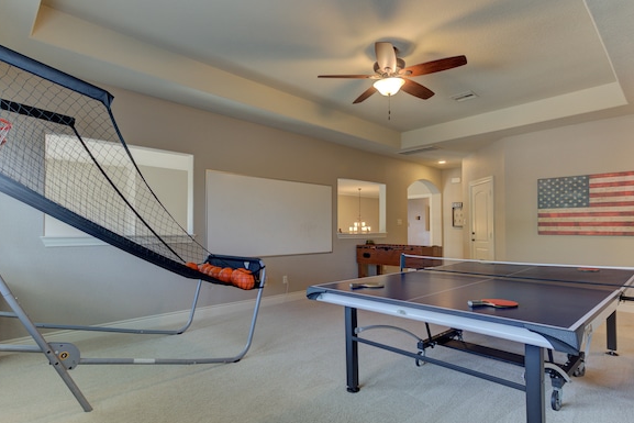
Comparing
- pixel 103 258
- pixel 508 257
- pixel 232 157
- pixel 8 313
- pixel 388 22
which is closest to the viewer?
pixel 8 313

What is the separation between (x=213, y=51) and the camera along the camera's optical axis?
10.9ft

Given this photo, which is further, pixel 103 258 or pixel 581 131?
pixel 581 131

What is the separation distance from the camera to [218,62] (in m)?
3.54

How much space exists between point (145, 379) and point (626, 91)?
5300 mm

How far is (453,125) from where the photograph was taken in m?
5.48

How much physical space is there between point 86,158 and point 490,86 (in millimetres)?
4629

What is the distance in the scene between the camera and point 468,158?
6.75 meters

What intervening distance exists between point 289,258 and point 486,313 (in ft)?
12.6

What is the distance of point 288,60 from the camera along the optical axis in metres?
3.50

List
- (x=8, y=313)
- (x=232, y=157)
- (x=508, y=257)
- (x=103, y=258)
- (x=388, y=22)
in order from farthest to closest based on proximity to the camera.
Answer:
(x=508, y=257), (x=232, y=157), (x=103, y=258), (x=388, y=22), (x=8, y=313)

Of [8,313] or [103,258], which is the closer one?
[8,313]

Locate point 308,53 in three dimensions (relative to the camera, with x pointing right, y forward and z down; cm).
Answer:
(-9, 334, -153)

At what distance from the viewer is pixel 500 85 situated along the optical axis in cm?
409

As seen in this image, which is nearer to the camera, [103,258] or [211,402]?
[211,402]

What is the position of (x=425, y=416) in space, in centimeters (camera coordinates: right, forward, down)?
(61, 196, 116)

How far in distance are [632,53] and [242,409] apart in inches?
158

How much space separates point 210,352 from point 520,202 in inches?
192

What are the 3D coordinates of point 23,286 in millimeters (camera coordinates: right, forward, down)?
(-2585, 3061, 657)

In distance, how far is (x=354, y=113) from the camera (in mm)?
5126

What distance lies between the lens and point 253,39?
10.2ft

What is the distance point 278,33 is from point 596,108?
390 cm

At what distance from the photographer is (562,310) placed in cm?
150
